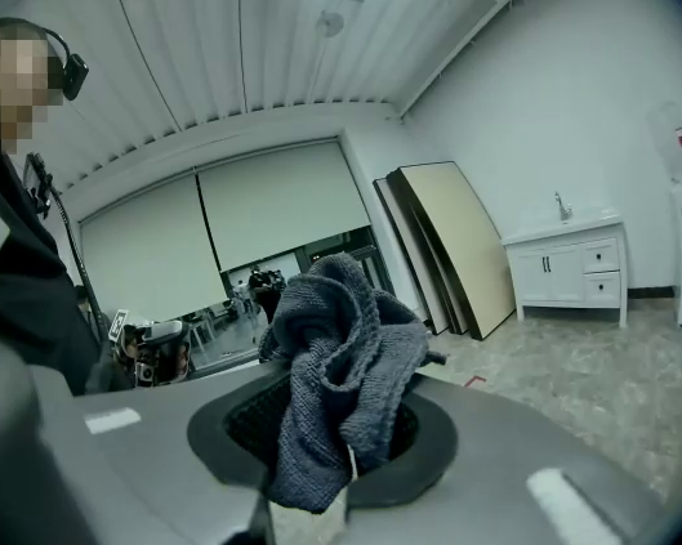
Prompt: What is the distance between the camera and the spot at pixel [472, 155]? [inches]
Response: 71.1 in

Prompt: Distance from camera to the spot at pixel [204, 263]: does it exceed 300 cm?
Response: no

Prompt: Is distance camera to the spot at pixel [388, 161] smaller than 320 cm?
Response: yes

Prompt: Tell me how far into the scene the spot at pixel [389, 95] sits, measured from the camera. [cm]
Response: 201.8 cm

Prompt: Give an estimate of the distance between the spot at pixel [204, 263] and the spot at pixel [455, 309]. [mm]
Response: 2567 mm

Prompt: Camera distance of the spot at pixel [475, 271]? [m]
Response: 1.676 m

